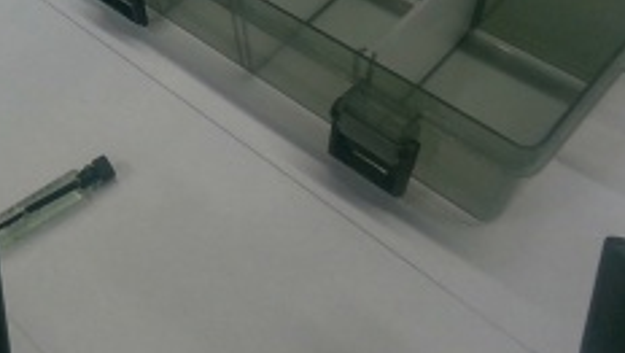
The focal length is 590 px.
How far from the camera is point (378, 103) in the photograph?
161 mm

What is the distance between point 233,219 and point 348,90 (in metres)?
0.05

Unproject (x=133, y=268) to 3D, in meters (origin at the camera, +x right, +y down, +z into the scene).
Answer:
(-0.056, 0.028, 0.175)

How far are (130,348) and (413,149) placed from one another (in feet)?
0.32

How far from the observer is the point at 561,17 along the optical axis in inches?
7.58

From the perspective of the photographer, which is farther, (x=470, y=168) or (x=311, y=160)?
(x=311, y=160)

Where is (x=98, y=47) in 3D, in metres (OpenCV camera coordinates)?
(-0.083, -0.050, 0.222)

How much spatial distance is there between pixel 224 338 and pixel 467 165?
0.08 metres

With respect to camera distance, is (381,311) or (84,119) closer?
(381,311)

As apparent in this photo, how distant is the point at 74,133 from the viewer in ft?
0.66

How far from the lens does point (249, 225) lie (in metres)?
0.18

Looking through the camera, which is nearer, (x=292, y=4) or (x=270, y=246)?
(x=270, y=246)

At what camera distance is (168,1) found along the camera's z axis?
0.687ft

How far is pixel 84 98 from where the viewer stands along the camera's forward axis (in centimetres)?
20.9

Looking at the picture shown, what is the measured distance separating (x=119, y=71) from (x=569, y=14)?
0.15 metres

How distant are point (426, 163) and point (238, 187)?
0.06 meters

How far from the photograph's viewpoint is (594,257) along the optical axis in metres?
0.17

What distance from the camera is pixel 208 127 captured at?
0.660 feet

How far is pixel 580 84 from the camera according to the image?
20.5 centimetres

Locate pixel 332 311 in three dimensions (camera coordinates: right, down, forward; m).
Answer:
(0.005, 0.039, 0.167)
